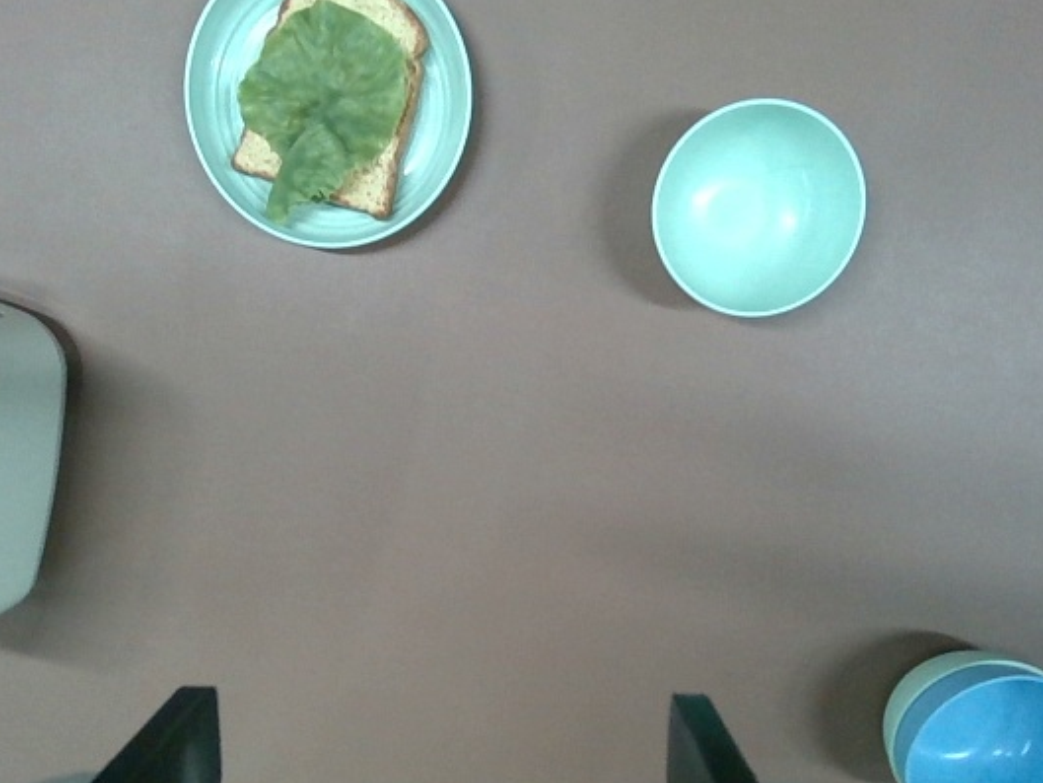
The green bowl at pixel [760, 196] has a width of 5.3 inches.
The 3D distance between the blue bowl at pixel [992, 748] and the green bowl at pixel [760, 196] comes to 18.0 inches.
